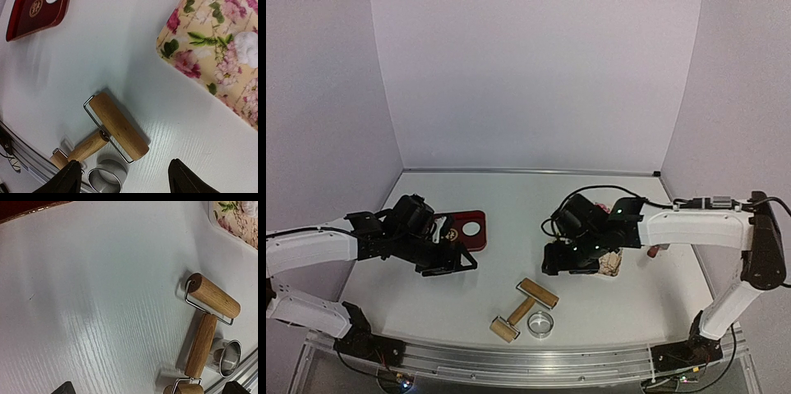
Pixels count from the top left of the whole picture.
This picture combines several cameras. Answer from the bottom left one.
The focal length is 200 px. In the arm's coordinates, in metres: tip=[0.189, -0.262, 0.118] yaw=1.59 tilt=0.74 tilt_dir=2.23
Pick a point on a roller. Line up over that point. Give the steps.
Roller: pixel (203, 338)
Going straight down, the gripper lands at: (86, 342)
Gap right in the picture ≈ 0.147 m
Gap up in the picture ≈ -0.012 m (measured in the arm's xy plane; from this camera angle, the point appears above the landing spot)
Picture right, in the arm's axes = (cos(yaw), sin(yaw)) = (cos(1.59), sin(1.59)) = (-0.019, 1.000)
Picture up, in the arm's axes = (-sin(yaw), cos(yaw)) = (-1.000, -0.019)
Move = gap right * picture right + gap up * picture up = 0.147 * (-0.019, 1.000) + (-0.012) * (-1.000, -0.019) = (0.009, 0.147) m
Target = tip + move = (0.189, -0.262) + (0.009, 0.147) = (0.198, -0.115) m
Distance to move = sqrt(0.009^2 + 0.147^2) = 0.147 m
Lined up before moving (within 0.02 m)? 0.147 >= 0.02, so no
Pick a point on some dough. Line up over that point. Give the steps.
Dough: pixel (251, 205)
Going straight down, the gripper lands at: (86, 342)
Gap right in the picture ≈ 0.278 m
Gap up in the picture ≈ 0.212 m
Picture right, in the arm's axes = (cos(yaw), sin(yaw)) = (cos(1.59), sin(1.59)) = (-0.019, 1.000)
Picture up, in the arm's axes = (-sin(yaw), cos(yaw)) = (-1.000, -0.019)
Move = gap right * picture right + gap up * picture up = 0.278 * (-0.019, 1.000) + 0.212 * (-1.000, -0.019) = (-0.217, 0.274) m
Target = tip + move = (0.189, -0.262) + (-0.217, 0.274) = (-0.028, 0.012) m
Distance to move = sqrt((-0.217)^2 + 0.274^2) = 0.350 m
Lined up before moving (within 0.02 m)? 0.350 >= 0.02, so no
